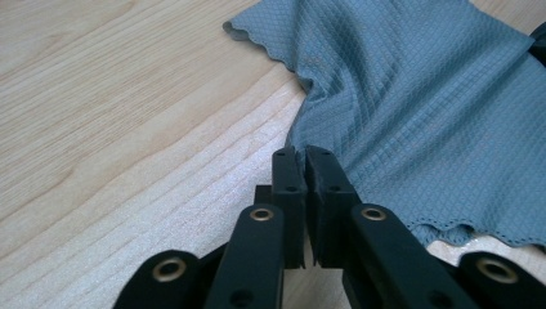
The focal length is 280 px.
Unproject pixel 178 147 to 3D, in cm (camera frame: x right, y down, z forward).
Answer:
(-4.2, -0.3, 12.4)

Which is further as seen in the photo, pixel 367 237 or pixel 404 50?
pixel 404 50

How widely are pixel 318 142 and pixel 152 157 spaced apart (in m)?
0.07

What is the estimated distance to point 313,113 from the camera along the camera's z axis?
0.11 metres

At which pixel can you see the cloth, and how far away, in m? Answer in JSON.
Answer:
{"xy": [412, 97], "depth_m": 0.114}

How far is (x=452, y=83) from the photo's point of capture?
0.12 meters

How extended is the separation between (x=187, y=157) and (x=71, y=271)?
0.06 metres

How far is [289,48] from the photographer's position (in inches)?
5.94

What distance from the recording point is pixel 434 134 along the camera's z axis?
0.344 ft

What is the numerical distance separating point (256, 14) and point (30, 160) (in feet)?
0.44

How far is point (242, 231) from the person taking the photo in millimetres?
64

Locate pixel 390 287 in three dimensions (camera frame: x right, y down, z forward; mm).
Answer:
(21, 24, 50)

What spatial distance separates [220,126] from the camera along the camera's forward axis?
0.427 feet

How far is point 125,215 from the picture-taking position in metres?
0.11

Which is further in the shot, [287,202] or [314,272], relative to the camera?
[314,272]

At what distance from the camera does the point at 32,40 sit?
6.40 inches

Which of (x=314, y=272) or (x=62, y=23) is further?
(x=62, y=23)
